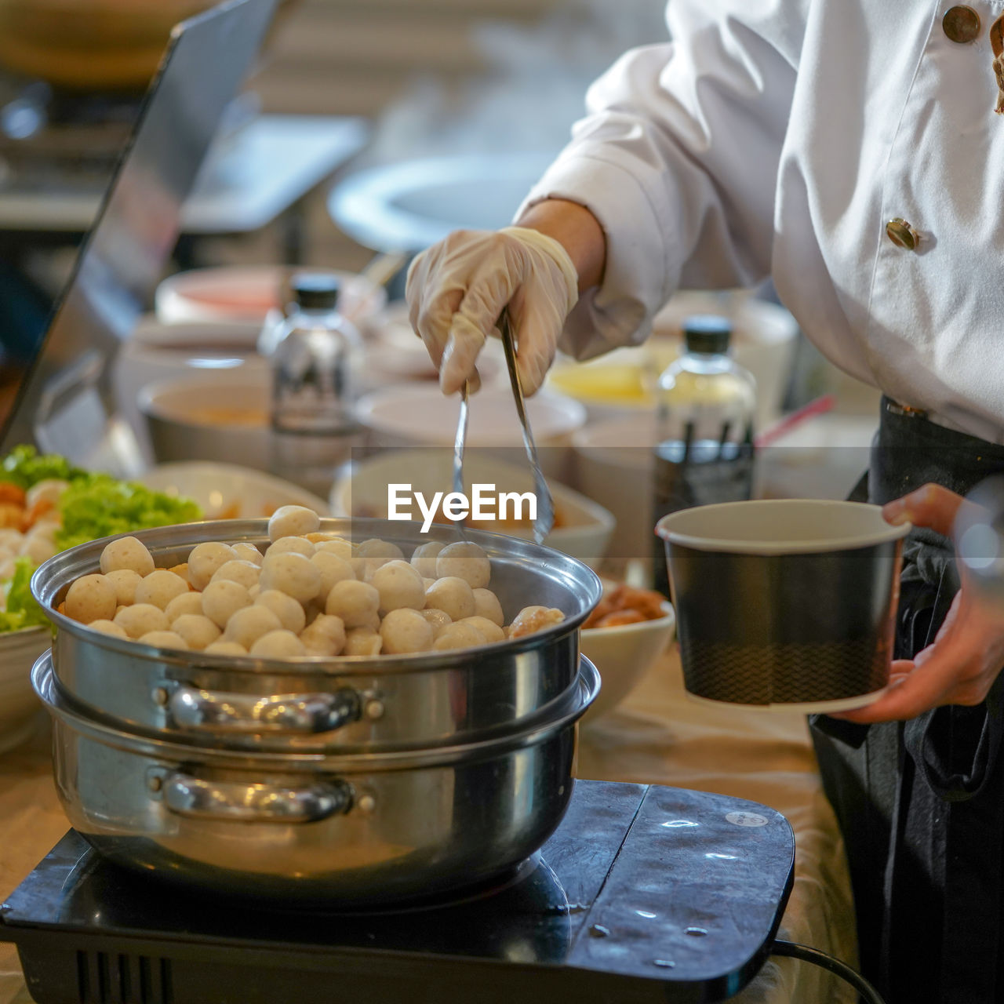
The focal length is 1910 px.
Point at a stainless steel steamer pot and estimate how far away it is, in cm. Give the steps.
Position in the image: (325, 684)
Edges: (56, 667), (577, 652)
Size in pixels = √((577 − 56)² + (667 − 652)²) = 521 px
Actual size ≈ 24.0 cm
Distance from the camera = focal length × actual size ÷ size in pixels = 1910 × 24.0 ÷ 521 = 88.0 cm
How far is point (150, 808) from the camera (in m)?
0.887
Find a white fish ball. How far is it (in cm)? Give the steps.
Position in the image: (290, 576)
Edges: (262, 565), (319, 587)
Size in pixels = √((319 − 262)² + (587 − 565)²) = 61 px
Actual size ≈ 2.9 cm
Distance from the camera = focal length × actual size ÷ size in pixels = 1910 × 2.9 ÷ 61 = 90.8 cm
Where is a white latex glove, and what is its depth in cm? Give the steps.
Position in the image: (483, 293)
Edges: (412, 323), (577, 277)
Size in pixels = √((577 − 412)² + (323 − 277)²) = 171 px
Actual size ≈ 10.1 cm
Distance from the camera = focal length × actual size ÷ size in pixels = 1910 × 10.1 ÷ 171 = 112.8 cm
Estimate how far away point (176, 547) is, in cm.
99.9
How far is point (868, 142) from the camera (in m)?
1.150
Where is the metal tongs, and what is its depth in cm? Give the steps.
Position in the image: (529, 445)
Edges: (503, 311), (537, 541)
Size in pixels = √((537 − 503)² + (541 − 311)²) = 232 px
Actual size ≈ 13.2 cm
Distance from the camera = focal length × actual size ÷ size in pixels = 1910 × 13.2 ÷ 232 = 108.7 cm
